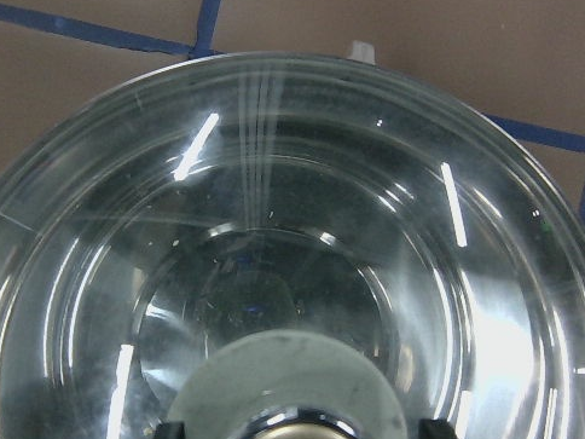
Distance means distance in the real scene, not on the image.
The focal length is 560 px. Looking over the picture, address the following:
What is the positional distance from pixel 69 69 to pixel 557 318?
0.266 meters

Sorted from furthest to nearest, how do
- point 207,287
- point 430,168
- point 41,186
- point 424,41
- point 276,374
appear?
point 424,41 > point 207,287 > point 430,168 > point 41,186 > point 276,374

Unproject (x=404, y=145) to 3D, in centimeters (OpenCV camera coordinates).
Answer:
(3.9, -2.6, 20.0)

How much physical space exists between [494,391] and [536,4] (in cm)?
23.0

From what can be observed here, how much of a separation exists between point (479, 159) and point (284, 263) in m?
0.125

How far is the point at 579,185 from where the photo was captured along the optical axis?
0.339 metres

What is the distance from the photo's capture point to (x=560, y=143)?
1.107 feet

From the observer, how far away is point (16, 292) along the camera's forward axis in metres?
0.183

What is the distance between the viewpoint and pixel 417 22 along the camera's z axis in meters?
0.327

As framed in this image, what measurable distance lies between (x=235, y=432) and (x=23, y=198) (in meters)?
0.103

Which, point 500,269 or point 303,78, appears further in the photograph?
point 500,269

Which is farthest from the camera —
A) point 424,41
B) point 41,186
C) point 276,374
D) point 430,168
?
point 424,41

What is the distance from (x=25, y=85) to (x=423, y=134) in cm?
22.3

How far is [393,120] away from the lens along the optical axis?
194mm

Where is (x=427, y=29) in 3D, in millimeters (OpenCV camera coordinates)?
(76, -107, 328)

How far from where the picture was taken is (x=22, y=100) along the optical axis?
302 millimetres

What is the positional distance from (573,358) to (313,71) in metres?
0.134

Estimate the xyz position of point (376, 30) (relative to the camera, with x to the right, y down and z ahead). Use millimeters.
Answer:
(47, -106, 325)

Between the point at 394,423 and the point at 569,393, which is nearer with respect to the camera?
the point at 394,423

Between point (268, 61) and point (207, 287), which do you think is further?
point (207, 287)

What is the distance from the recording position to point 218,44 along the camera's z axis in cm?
31.5

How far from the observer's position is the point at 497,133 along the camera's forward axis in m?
0.190

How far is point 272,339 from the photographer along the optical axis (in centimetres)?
15.4
